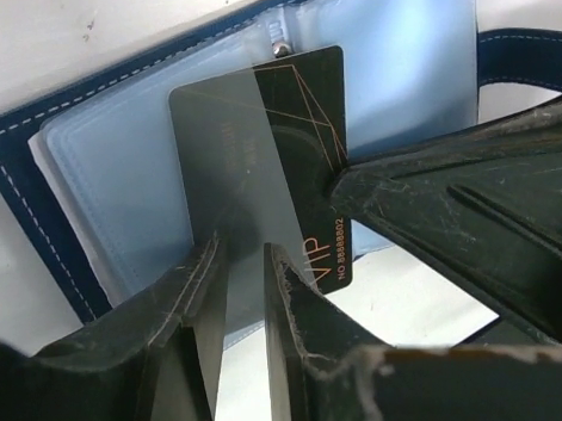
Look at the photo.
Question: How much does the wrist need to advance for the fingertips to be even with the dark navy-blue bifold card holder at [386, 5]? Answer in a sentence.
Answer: The remaining forward travel before the fingers are even with the dark navy-blue bifold card holder is 0.059 meters.

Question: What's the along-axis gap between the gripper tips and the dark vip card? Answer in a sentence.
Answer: The fingertips would draw level with the dark vip card after a forward move of 0.026 meters.

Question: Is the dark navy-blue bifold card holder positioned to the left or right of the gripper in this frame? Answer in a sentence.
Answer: Aligning the TCP with the dark navy-blue bifold card holder requires a shift to the right.

